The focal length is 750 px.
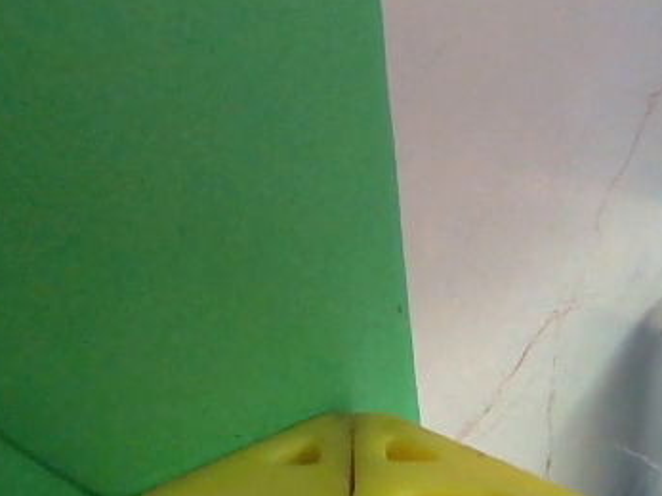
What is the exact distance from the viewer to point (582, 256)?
14.2 centimetres

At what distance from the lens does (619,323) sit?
6.53 inches

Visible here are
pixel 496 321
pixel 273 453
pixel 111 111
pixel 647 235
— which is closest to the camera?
pixel 111 111

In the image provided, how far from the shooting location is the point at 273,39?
0.072 meters

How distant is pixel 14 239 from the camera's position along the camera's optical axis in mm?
59

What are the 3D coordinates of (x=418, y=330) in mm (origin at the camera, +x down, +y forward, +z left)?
(11, 106, -12)

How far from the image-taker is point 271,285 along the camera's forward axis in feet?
0.265

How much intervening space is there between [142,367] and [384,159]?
0.037 m

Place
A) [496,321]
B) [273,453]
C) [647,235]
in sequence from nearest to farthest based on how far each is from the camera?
[273,453] < [496,321] < [647,235]

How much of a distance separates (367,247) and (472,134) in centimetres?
2.4

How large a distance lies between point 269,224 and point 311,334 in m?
0.016

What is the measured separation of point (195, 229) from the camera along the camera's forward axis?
7.2 centimetres

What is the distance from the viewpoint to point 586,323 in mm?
152

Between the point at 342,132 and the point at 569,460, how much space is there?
0.112 meters

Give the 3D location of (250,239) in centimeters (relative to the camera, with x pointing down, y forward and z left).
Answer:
(-0.1, 7.7, 0.8)

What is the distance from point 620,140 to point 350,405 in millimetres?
81

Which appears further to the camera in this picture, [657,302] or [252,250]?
[657,302]

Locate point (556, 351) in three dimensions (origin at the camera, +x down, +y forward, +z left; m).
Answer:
(0.019, 0.144, -0.043)

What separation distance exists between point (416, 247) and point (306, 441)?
0.097 feet

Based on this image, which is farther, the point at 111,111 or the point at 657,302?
the point at 657,302

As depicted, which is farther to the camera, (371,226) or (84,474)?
(371,226)

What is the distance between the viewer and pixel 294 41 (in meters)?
0.074

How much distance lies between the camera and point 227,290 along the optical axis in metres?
0.077
